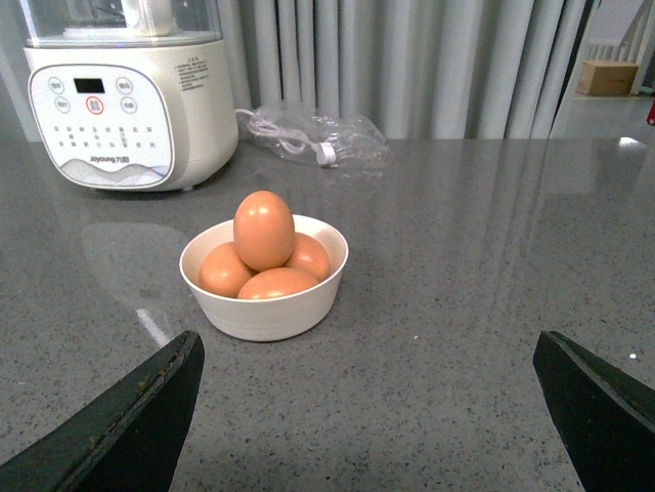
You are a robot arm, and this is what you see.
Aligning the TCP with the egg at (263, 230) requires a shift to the left.
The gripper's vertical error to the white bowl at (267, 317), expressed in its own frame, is 9.1 centimetres down.
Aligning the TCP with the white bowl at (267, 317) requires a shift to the left.
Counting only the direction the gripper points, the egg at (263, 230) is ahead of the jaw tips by 16.3 centimetres.
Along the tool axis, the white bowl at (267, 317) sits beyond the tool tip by 12.1 centimetres.
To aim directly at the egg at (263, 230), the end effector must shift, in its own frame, down.
